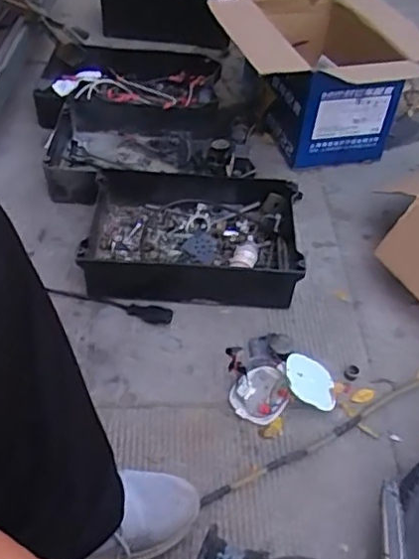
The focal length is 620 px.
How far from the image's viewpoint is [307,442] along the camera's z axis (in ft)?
2.62

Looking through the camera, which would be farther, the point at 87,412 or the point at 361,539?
the point at 361,539

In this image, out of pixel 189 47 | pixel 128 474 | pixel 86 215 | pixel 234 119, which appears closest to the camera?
pixel 128 474

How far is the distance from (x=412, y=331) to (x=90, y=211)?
555mm

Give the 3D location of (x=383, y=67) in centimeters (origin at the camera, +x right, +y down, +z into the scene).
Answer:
(31.0, -37.8, 108.3)

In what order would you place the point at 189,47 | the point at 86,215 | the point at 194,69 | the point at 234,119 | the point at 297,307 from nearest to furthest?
the point at 297,307, the point at 86,215, the point at 234,119, the point at 194,69, the point at 189,47

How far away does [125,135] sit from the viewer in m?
1.19

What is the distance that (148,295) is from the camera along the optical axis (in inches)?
36.83

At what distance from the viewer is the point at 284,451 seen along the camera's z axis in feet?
2.60

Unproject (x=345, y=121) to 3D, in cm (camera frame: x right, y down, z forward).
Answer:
(25.5, -29.7, 114.8)

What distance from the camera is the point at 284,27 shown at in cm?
126.9

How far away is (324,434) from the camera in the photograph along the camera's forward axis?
808 mm

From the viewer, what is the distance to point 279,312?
946 millimetres

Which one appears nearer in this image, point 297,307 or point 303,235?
point 297,307

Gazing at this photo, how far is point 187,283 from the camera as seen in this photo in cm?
90.4

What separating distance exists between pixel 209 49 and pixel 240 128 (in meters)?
0.43

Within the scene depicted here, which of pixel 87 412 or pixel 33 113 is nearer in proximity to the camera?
pixel 87 412

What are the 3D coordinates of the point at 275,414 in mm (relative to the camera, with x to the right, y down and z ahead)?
(85, 175, 816)

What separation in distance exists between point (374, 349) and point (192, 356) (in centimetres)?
26.9

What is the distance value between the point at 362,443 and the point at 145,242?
0.45 m

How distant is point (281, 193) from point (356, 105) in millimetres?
248

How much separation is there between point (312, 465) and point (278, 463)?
0.137ft

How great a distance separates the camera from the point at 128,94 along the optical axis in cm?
125.4
